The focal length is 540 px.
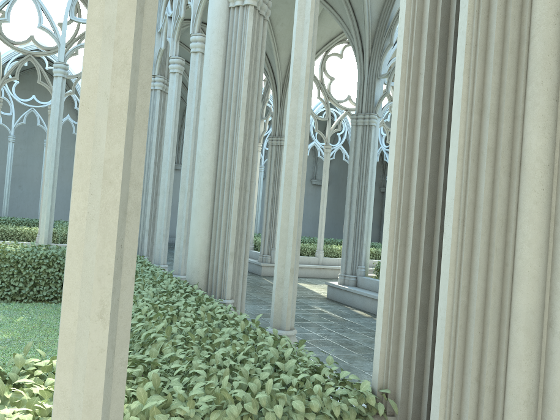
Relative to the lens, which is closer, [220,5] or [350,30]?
[220,5]

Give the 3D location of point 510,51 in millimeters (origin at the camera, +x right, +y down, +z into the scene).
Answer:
(894, -616, 2119)

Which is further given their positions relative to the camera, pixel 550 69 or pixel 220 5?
pixel 220 5

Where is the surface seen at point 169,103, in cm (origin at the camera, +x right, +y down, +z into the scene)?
(-173, -167, 848)

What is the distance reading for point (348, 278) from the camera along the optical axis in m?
11.7

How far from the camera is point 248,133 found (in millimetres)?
5685

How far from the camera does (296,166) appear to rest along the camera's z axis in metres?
4.23

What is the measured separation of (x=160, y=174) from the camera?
997cm

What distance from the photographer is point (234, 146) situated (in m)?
5.54

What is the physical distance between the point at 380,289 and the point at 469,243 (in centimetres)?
54

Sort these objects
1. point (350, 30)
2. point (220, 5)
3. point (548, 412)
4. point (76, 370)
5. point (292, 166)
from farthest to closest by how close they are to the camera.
point (350, 30) > point (220, 5) > point (292, 166) > point (548, 412) > point (76, 370)

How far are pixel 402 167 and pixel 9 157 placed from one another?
2129cm

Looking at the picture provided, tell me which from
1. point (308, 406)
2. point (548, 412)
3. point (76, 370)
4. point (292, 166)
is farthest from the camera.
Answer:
point (292, 166)

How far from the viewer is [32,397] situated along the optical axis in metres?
2.11

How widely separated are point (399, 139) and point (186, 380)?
154 cm

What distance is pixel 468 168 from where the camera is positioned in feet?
7.04

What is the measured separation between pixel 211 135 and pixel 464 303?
3.92m

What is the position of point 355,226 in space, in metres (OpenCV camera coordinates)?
(1.62, 0.35, 11.70)

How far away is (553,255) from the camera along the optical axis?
206 centimetres

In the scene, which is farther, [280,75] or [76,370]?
[280,75]

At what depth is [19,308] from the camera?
7.73 meters

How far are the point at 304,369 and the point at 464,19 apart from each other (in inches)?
68.7

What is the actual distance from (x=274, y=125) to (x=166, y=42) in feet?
21.1
